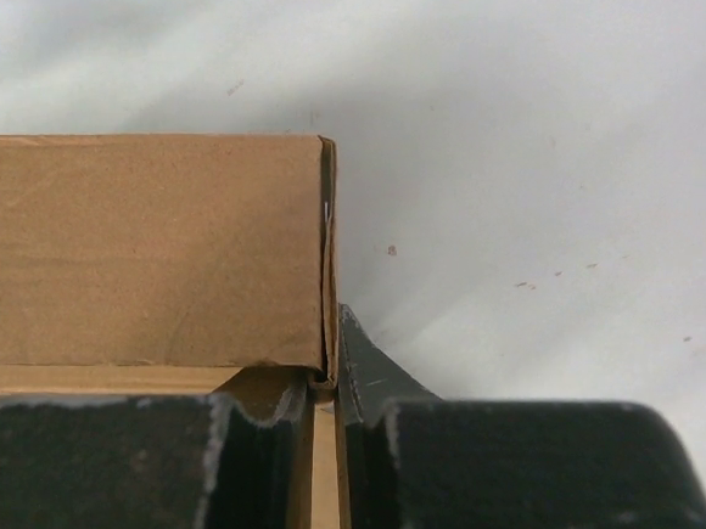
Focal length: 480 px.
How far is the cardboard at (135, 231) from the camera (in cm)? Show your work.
Actual size ≈ 4.8 cm
Opposite edges: (135, 135), (135, 365)
Size in the image = 365 - 135 = 230 px
Distance from the camera = focal length · actual size / size in the image = 480 · 4.8 / 230 = 10.0 cm
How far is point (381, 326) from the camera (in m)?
0.19
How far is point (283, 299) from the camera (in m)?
0.09
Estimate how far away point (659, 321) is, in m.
0.18
